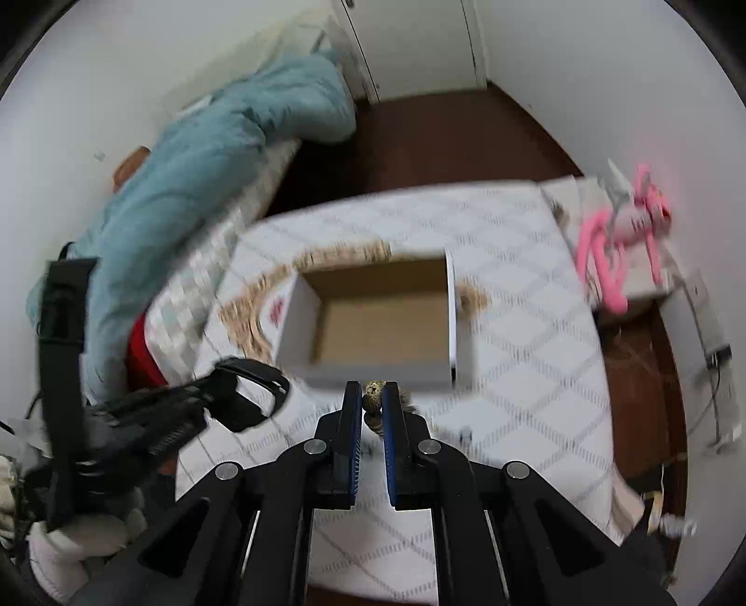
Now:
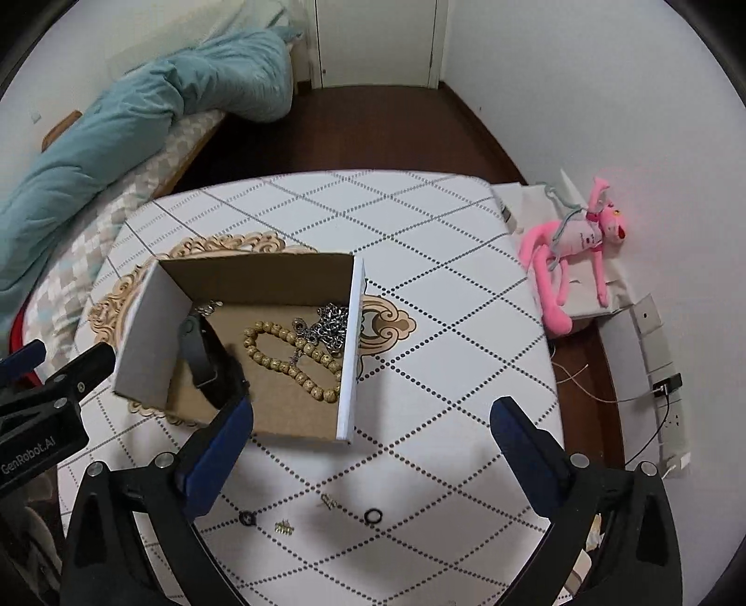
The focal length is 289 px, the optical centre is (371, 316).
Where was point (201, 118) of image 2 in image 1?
[282, 147]
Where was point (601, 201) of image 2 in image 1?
[645, 186]
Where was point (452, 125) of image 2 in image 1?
[507, 124]
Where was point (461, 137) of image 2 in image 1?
[518, 136]
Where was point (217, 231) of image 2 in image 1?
[332, 244]
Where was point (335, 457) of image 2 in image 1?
[441, 395]
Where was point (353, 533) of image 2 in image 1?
hidden
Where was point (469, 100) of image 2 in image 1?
[518, 98]
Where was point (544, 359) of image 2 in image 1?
[589, 323]
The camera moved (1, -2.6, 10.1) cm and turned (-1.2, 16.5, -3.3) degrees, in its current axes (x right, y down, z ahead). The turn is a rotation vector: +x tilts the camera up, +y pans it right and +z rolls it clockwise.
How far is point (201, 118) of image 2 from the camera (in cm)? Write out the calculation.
Same point in image 1: (282, 147)
Lens distortion: too large to triangulate
Depth by eye ≈ 54.9 cm
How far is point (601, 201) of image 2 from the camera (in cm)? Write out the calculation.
Same point in image 1: (645, 186)
Lens distortion: too large to triangulate
Depth by eye ≈ 50.2 cm
